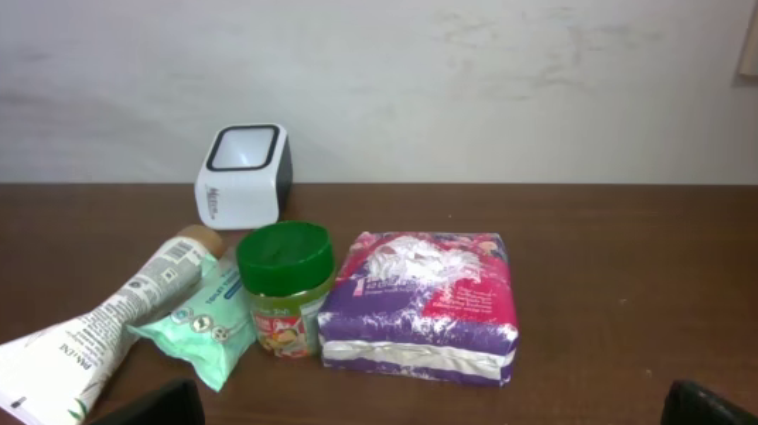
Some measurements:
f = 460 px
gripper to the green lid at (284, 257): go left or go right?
Left
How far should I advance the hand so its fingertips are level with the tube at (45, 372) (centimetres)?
14.4 centimetres
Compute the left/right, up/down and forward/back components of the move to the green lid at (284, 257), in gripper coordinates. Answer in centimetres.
Left: 9.7 centimetres, down: 7.1 centimetres and forward: 20.2 centimetres
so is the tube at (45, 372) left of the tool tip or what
Yes
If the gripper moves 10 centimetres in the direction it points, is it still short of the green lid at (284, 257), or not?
Yes
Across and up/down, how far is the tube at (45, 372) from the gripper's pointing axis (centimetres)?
Left: 23.4 centimetres and down: 12.0 centimetres
